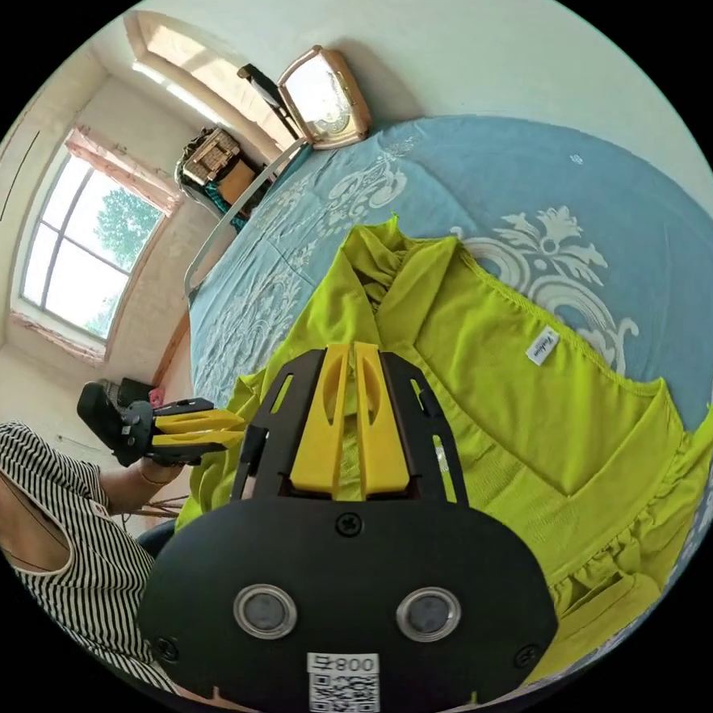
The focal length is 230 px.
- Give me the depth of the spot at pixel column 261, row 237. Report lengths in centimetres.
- The camera is 71.8 cm from the spot at pixel column 261, row 237.
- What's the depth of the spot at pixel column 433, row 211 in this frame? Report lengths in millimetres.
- Somewhere near 320 mm.
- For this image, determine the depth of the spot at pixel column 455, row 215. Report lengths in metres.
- Looks like 0.293 m.
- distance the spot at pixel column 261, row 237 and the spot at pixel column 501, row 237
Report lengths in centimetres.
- That's roughly 77.3 cm.
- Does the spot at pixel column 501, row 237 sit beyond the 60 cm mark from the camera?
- nope
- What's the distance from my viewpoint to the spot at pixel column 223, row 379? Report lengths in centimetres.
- Somewhere near 51.0 cm.
